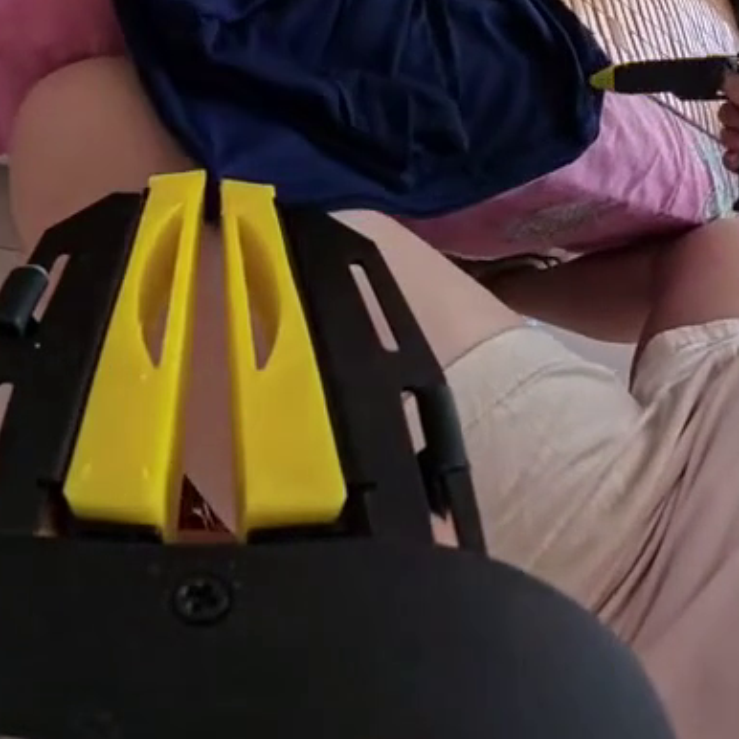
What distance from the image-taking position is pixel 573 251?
2.865 feet

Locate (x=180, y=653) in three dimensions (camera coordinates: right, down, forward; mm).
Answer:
(-17, 31, 52)

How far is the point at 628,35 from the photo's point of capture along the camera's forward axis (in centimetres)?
59.7

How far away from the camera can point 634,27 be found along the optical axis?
2.009ft

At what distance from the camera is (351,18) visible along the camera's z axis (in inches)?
12.65

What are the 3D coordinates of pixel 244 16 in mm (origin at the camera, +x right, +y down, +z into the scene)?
(-73, -221, 283)

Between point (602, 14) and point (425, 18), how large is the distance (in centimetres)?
36.1

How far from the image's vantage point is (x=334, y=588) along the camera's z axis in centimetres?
6.0

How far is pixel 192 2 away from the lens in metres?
0.252

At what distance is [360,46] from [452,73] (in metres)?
0.083

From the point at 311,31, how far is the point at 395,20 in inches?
2.73

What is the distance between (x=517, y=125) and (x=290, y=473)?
0.425 metres

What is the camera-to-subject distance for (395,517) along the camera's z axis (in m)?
0.073

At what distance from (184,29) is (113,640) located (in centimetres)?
31.6

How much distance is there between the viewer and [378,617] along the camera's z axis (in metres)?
0.059

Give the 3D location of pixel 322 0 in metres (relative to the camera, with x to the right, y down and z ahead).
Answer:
(-0.021, -0.245, 0.306)

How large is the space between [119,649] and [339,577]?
0.079ft

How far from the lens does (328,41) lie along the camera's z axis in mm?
322
